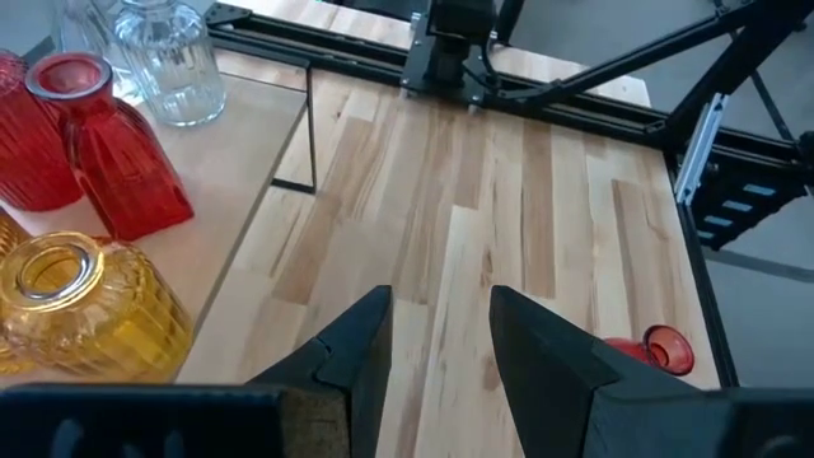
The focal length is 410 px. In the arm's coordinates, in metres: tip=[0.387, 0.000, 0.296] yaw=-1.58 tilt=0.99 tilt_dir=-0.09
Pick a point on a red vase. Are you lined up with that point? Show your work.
Red vase: pixel (125, 176)
Spot straight below the gripper: below the picture
Offset right in the picture ~ -0.171 m
Offset up in the picture ~ 0.123 m
Picture right, in the arm's axes = (cos(yaw), sin(yaw)) = (cos(-1.58), sin(-1.58)) = (-0.009, -1.000)
Picture up, in the arm's axes = (-sin(yaw), cos(yaw)) = (1.000, -0.009)
Move = offset right * picture right + offset up * picture up = -0.171 * (-0.009, -1.000) + 0.123 * (1.000, -0.009) = (0.125, 0.170) m
New position = tip + move = (0.387, 0.000) + (0.125, 0.170) = (0.512, 0.170) m
Length of the move = sqrt(0.125**2 + 0.170**2) = 0.211 m
Lined up (within 0.02 m)? 0.211 >= 0.02, so no
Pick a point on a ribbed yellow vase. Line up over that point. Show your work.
Ribbed yellow vase: pixel (94, 317)
Spot straight below the gripper: below the picture
Offset right in the picture ~ -0.134 m
Offset up in the picture ~ 0.024 m
Picture right, in the arm's axes = (cos(yaw), sin(yaw)) = (cos(-1.58), sin(-1.58)) = (-0.009, -1.000)
Picture up, in the arm's axes = (-sin(yaw), cos(yaw)) = (1.000, -0.009)
Move = offset right * picture right + offset up * picture up = -0.134 * (-0.009, -1.000) + 0.024 * (1.000, -0.009) = (0.025, 0.134) m
New position = tip + move = (0.387, 0.000) + (0.025, 0.134) = (0.412, 0.134) m
Length of the move = sqrt(0.025**2 + 0.134**2) = 0.136 m
Lined up before moving (within 0.02 m)? 0.136 >= 0.02, so no
